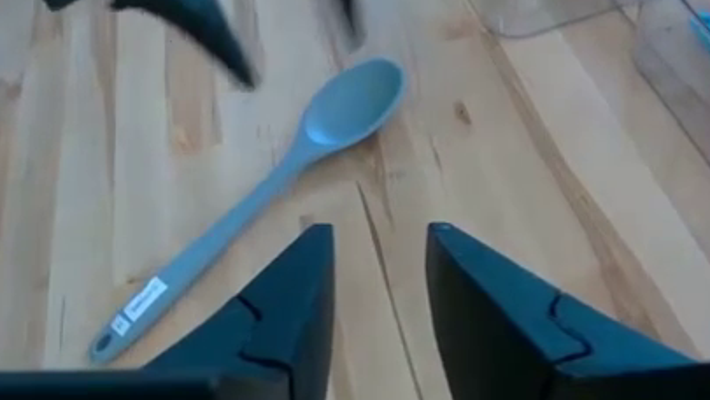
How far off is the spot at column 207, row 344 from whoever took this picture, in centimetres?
Maybe 6.3 cm.
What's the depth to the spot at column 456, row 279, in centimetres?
It's 8.9 cm away.
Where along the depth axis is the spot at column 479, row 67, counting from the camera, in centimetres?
Looks like 41.6 cm.
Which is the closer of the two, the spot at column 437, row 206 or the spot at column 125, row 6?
Going with the spot at column 125, row 6.
